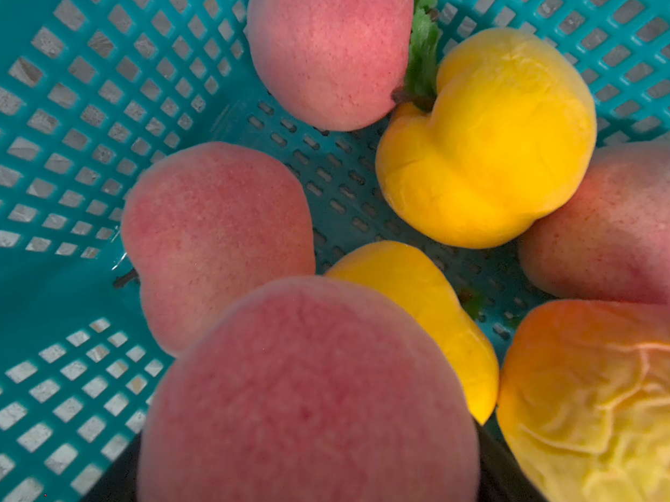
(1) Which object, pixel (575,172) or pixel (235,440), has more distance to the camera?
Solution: It's pixel (575,172).
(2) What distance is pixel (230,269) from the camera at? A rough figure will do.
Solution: Depth: 12 centimeters.
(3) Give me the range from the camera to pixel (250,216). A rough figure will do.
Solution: 12 centimeters.
